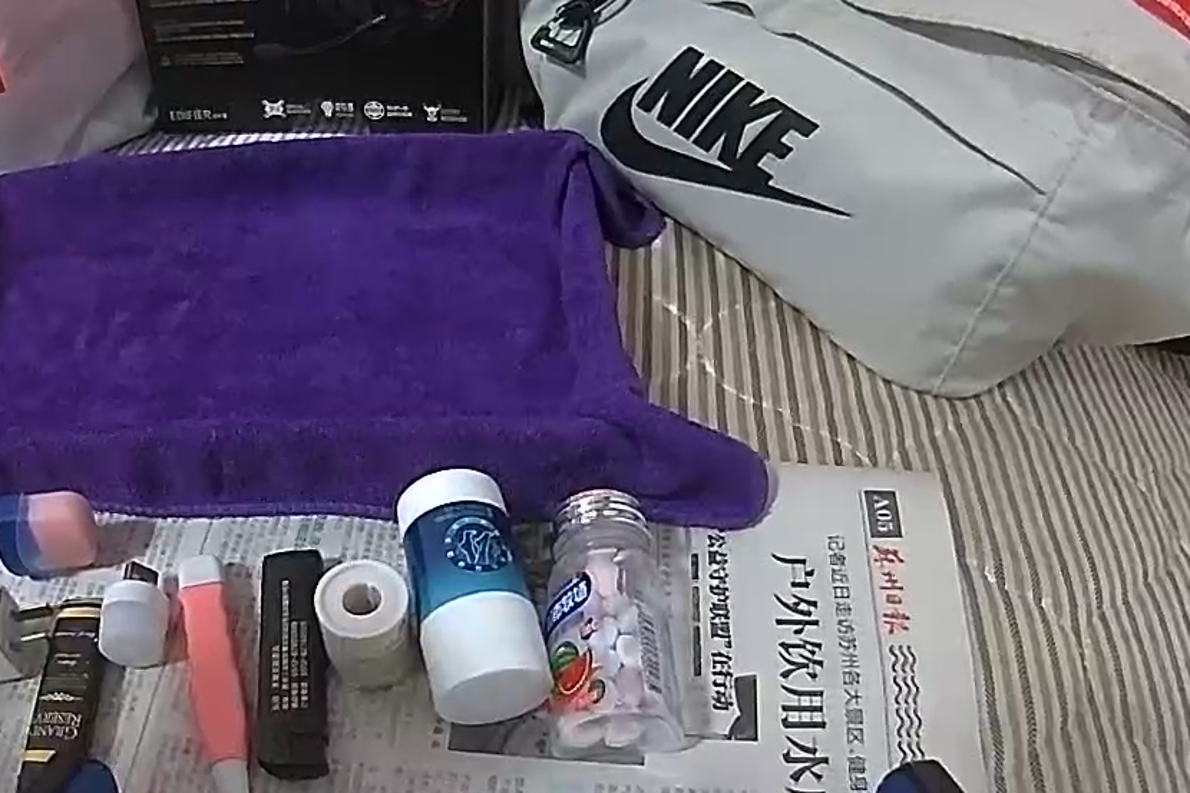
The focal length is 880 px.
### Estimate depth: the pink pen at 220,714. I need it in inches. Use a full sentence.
The distance from the camera to the pink pen at 220,714 is 10.0 inches.

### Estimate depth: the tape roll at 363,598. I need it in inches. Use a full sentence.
The distance from the camera to the tape roll at 363,598 is 10.6 inches.

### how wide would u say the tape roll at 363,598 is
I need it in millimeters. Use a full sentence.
The tape roll at 363,598 is approximately 25 millimeters in width.

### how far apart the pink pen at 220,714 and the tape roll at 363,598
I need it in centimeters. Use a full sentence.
The Euclidean distance from the pink pen at 220,714 to the tape roll at 363,598 measures 5.7 centimeters.

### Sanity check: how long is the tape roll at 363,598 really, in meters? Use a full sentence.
Measured along its longest side, the tape roll at 363,598 is about 0.040 meters.

